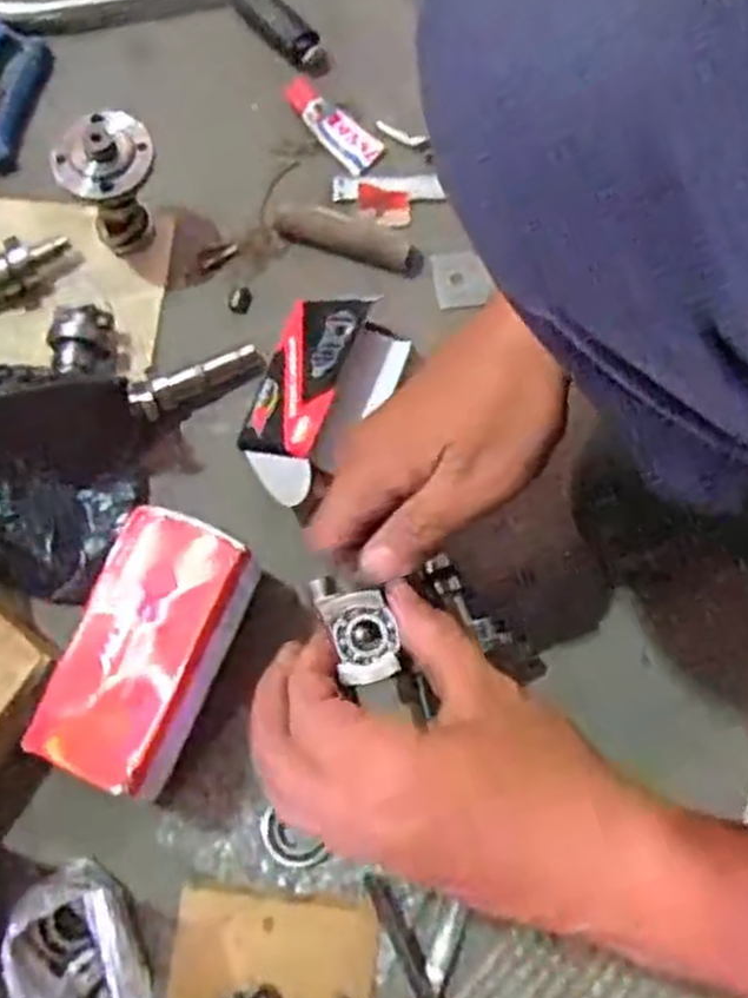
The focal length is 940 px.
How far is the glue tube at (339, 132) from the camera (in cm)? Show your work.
Edge pixels: (288, 83), (374, 166)
Real size ≈ 7.7 cm
Size in pixels = √((374 - 288)² + (166 - 83)²) = 120 px
Depth = focal length · real size / size in pixels = 940 · 7.7 / 120 = 60.3 cm
